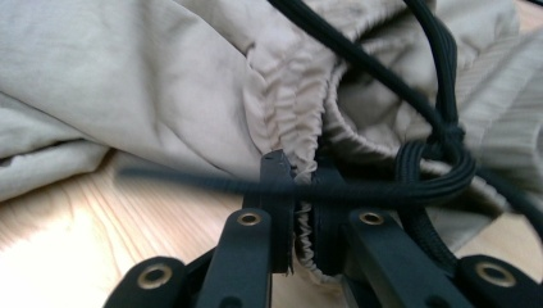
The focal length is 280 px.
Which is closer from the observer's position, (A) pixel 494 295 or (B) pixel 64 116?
(A) pixel 494 295

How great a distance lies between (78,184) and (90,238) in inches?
0.99

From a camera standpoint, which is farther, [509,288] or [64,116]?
[64,116]

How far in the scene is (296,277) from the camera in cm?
10.6

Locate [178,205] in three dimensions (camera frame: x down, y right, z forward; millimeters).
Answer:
(23, -42, 125)

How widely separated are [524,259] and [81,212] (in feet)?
0.678

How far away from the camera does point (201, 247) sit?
12.4 cm

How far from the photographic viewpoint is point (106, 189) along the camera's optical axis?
127 mm

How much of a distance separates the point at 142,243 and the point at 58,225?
0.133 feet

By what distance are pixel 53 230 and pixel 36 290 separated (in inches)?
0.99

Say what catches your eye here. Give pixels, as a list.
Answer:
- gathered elastic waistband (291, 121)
- black cable (442, 96)

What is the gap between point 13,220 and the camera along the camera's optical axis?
0.126 m

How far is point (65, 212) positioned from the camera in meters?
0.131

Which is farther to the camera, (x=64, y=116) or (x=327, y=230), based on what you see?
(x=64, y=116)

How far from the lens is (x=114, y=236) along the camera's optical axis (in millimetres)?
126

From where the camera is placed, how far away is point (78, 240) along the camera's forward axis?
0.405 feet

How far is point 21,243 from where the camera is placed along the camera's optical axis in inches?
4.75

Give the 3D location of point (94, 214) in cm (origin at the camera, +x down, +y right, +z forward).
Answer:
(2.9, -8.4, 13.1)
